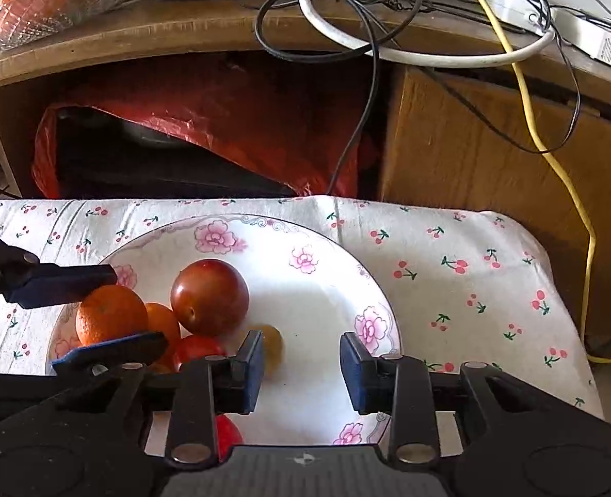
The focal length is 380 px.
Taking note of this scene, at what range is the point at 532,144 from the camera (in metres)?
0.23

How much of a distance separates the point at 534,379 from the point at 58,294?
0.25 metres

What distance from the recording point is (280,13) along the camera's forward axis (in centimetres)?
20.8

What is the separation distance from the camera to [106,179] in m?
0.36

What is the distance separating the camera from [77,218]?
263 millimetres

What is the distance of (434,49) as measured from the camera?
20.1cm

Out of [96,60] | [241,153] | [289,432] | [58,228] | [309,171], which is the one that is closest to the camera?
[289,432]

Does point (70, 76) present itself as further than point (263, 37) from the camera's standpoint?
Yes

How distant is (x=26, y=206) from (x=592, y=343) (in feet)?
1.93

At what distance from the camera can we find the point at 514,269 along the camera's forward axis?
0.771ft

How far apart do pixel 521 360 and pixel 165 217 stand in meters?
0.26

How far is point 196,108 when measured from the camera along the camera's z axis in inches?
12.18

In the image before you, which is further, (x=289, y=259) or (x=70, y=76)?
(x=70, y=76)

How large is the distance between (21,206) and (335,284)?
11.13 inches

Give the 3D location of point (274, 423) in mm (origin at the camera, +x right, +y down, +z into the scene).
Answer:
(-15, 83, 169)

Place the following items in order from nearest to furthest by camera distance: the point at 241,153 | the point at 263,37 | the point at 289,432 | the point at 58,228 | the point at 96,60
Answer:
the point at 289,432 → the point at 263,37 → the point at 96,60 → the point at 58,228 → the point at 241,153

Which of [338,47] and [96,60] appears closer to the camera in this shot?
[338,47]

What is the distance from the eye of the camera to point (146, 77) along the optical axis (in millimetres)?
340

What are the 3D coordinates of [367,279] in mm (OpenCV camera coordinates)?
(32, 16, 200)

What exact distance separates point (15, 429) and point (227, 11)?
0.858 feet

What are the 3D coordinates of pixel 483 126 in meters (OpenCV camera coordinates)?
(0.122, -0.083, 0.233)

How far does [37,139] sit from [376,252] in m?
0.36

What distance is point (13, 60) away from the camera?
0.692 feet
